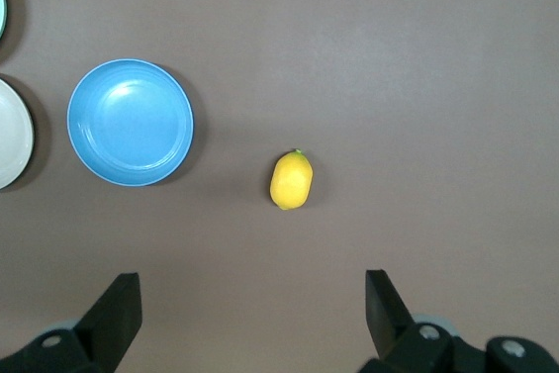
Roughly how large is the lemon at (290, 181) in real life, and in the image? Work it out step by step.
Real span ≈ 8.9 cm
Endpoints: (284, 208), (299, 151)
Apparent span = √((299 − 284)² + (208 − 151)²) = 59 px
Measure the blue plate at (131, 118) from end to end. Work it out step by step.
Real span ≈ 20.0 cm
Endpoints: (130, 59), (130, 185)
Apparent span = 185 − 59 = 126 px
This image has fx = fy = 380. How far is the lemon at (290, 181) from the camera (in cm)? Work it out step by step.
Distance from the camera = focal length × real span ÷ apparent span = 380 × 8.9 ÷ 59 = 57.3 cm
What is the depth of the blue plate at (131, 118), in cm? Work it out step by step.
Distance from the camera = focal length × real span ÷ apparent span = 380 × 20.0 ÷ 126 = 60.3 cm
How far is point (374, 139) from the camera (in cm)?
60.6
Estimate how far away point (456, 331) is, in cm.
64.2
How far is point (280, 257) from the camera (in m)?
0.640
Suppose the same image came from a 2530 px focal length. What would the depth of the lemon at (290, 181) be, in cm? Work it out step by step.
Distance from the camera = focal length × real span ÷ apparent span = 2530 × 8.9 ÷ 59 = 381.6 cm
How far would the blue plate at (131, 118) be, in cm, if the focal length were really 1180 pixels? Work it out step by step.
Distance from the camera = focal length × real span ÷ apparent span = 1180 × 20.0 ÷ 126 = 187.3 cm
